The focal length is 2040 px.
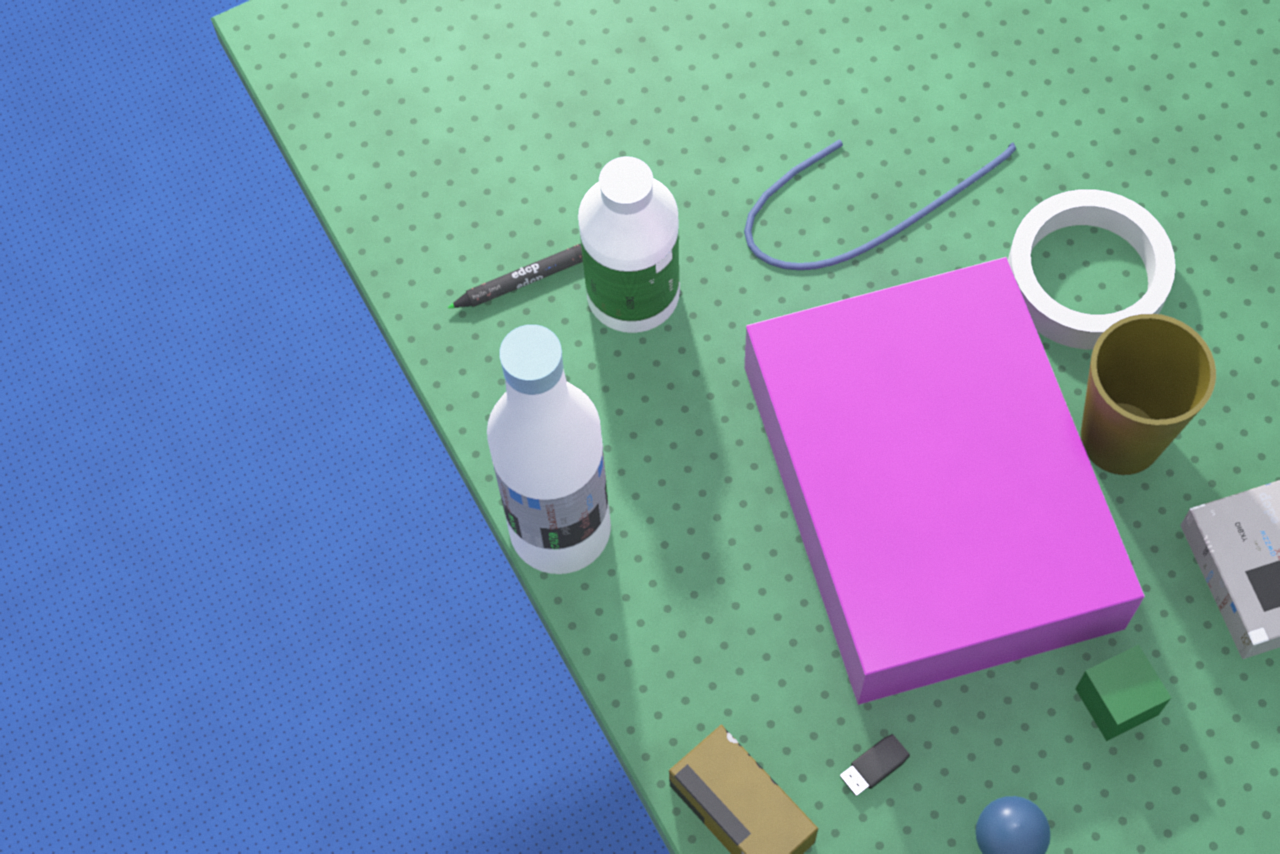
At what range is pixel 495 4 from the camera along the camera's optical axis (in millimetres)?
1359

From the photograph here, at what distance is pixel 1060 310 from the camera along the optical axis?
122.8 centimetres

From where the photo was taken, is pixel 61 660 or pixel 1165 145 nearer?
pixel 1165 145

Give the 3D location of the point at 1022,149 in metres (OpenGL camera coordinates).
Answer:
(0.244, 0.177, -1.302)

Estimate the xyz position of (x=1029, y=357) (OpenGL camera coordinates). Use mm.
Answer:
(224, 40, -1178)

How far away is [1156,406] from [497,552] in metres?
0.933

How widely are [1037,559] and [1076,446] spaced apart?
7.3 centimetres

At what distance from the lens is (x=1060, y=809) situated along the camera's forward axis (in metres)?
1.128

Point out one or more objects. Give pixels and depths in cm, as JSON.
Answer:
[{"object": "box", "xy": [740, 799], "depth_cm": 109.9}, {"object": "bottle", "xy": [630, 247], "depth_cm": 116.7}]

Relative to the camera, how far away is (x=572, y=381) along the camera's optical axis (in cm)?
124.3

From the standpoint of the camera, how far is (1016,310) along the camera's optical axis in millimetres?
1191

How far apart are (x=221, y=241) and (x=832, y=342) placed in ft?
3.737

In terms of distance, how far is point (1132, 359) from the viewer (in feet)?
3.875

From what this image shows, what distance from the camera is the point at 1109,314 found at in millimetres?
1226

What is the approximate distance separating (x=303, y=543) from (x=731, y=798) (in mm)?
1005

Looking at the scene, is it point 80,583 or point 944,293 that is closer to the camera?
point 944,293

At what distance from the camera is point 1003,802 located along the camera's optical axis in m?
1.097

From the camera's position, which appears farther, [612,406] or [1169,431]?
[612,406]
